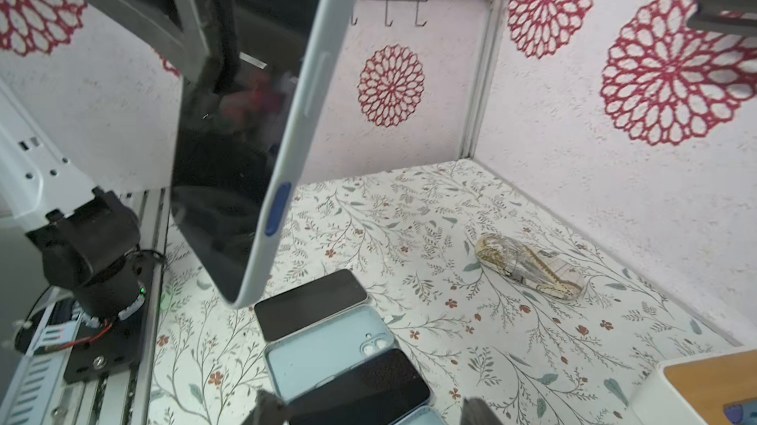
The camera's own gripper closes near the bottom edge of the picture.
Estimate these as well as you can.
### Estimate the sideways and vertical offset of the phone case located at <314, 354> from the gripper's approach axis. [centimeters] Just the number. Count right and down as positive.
[-6.7, 22.0]

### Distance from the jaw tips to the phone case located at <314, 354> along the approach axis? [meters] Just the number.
0.232

